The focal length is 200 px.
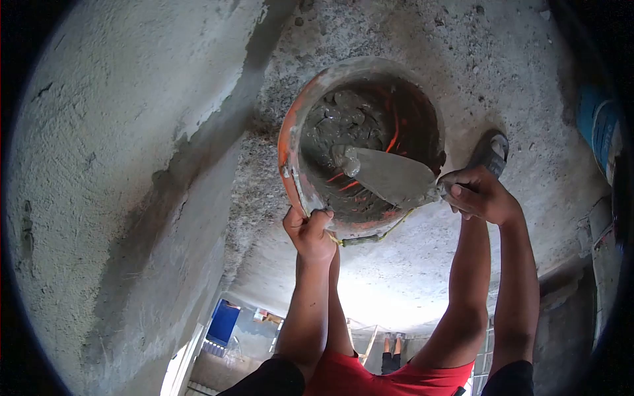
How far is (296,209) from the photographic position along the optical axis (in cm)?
31.5

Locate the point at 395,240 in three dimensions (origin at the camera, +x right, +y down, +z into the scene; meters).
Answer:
(0.400, 0.195, 0.972)

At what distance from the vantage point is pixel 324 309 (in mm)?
353

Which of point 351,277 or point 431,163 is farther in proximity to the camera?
point 351,277

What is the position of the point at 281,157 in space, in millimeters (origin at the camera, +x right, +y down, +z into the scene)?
(-48, -61, 269)

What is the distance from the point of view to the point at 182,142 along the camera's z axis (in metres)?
0.282

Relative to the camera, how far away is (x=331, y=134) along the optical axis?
437 mm

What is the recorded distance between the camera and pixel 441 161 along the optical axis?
31.4 cm

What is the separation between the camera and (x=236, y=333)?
3.957 meters

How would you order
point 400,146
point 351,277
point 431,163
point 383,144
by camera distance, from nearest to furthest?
point 431,163 → point 400,146 → point 383,144 → point 351,277

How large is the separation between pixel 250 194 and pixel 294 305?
66.8 cm

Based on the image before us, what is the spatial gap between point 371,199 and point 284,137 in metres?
0.231

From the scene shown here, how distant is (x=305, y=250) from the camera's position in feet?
1.044

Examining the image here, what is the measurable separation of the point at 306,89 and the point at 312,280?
299 mm

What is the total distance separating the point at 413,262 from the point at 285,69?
1156mm

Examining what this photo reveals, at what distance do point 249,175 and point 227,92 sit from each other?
498 millimetres

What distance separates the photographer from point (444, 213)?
743mm

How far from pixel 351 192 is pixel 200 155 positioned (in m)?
0.336

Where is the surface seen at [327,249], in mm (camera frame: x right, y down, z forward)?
(17, 79, 330)

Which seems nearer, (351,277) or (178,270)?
(178,270)

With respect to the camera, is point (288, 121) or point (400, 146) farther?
point (400, 146)

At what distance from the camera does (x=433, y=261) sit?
1016mm

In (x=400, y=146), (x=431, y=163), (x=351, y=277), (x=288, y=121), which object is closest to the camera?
(x=288, y=121)
